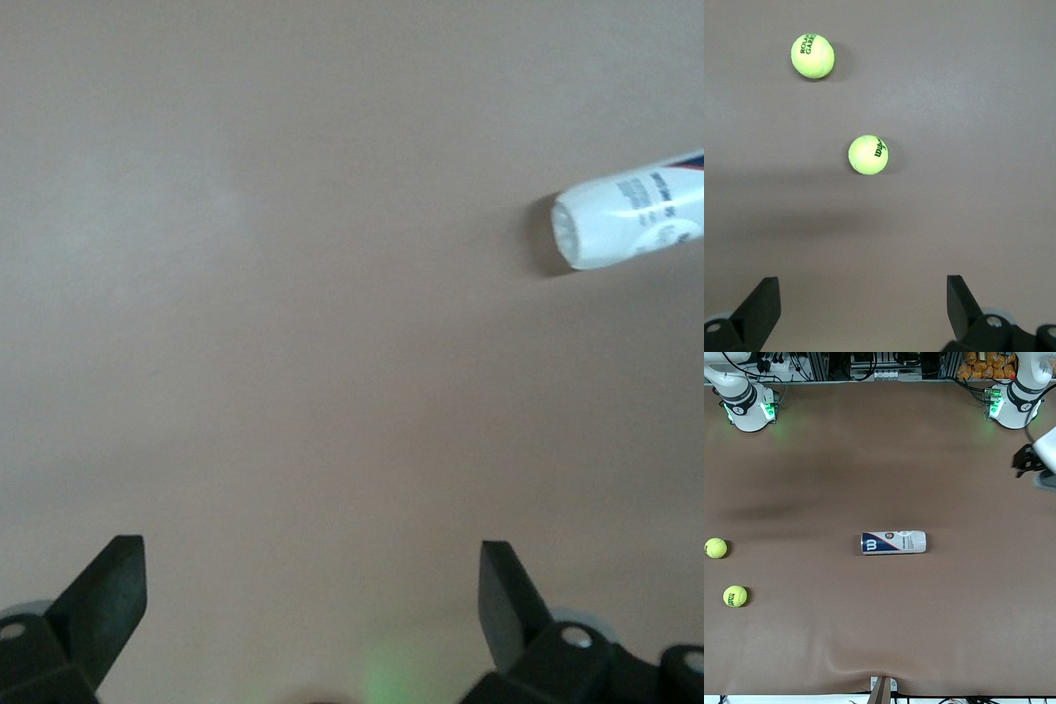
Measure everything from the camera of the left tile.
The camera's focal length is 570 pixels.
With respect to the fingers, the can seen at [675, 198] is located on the right.
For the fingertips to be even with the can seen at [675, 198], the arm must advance 30.7 cm.
